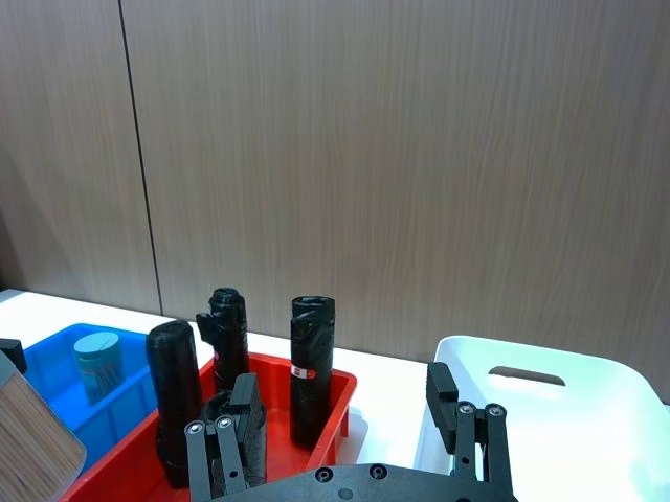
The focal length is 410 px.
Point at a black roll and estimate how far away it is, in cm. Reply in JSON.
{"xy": [312, 321], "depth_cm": 41.3}
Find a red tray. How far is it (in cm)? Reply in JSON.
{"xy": [127, 475], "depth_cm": 36.1}
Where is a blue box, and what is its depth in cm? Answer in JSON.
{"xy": [101, 424], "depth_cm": 40.7}
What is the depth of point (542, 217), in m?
0.507
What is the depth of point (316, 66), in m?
0.534
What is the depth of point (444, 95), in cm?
49.9
